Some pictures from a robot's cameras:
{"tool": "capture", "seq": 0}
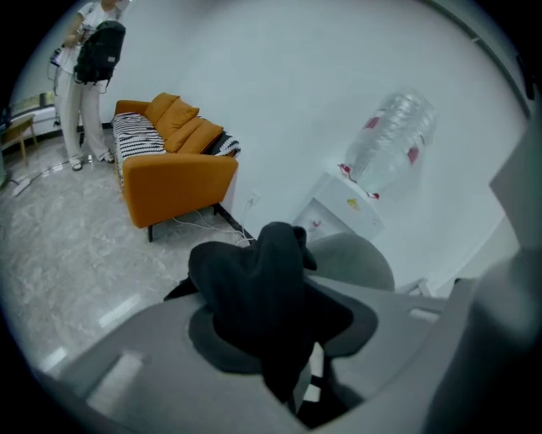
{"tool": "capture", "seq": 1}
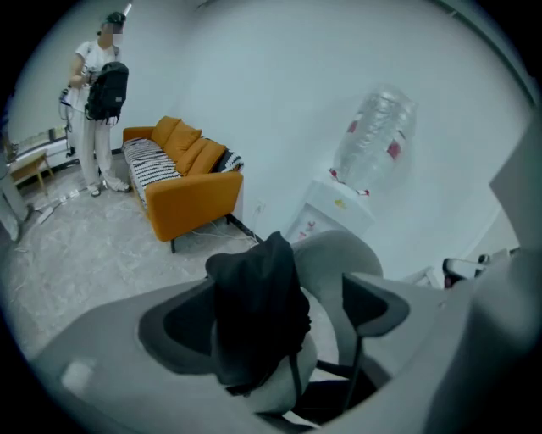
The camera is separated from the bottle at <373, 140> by 13.9 inches.
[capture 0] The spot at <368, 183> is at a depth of 16.0 inches.
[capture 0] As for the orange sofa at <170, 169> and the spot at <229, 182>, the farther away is the spot at <229, 182>.
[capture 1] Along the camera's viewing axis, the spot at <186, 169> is 32.9 inches out.
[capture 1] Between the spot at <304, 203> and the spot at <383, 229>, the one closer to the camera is the spot at <304, 203>.
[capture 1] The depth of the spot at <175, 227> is 26.4 inches.
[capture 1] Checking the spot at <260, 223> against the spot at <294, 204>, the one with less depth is the spot at <294, 204>.
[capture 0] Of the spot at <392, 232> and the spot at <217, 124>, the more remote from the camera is the spot at <217, 124>.
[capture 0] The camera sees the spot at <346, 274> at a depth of 12.2 inches.
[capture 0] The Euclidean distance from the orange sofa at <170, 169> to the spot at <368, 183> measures 32.5 inches.
